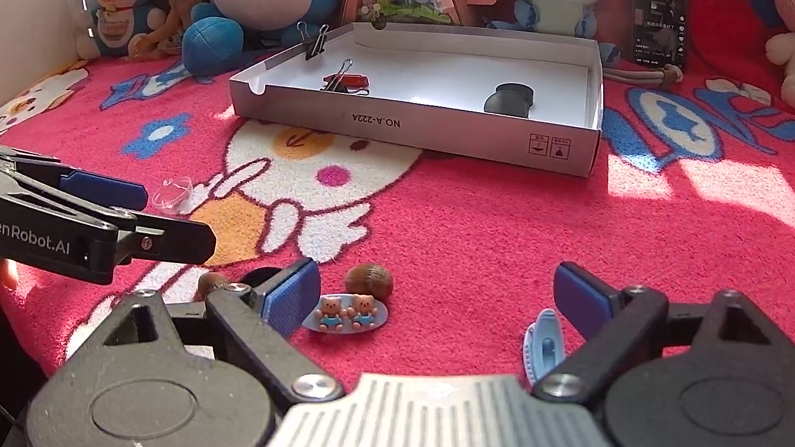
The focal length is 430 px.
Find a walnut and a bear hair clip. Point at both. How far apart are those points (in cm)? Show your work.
Walnut: pixel (369, 281), depth ~ 17.8 cm
Bear hair clip: pixel (349, 311), depth ~ 16.6 cm
Difference in the image plane ~ 1.2 cm
Depth difference = 17.8 - 16.6 = 1.2 cm
Distance = sqrt(difference in the image plane**2 + depth difference**2) = sqrt(1.2**2 + 1.2**2) = 1.7 cm
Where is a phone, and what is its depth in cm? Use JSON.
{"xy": [659, 6], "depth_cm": 45.3}
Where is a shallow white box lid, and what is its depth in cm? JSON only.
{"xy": [421, 129], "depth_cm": 28.4}
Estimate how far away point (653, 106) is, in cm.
35.2
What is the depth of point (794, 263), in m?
0.178
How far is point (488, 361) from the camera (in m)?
0.157
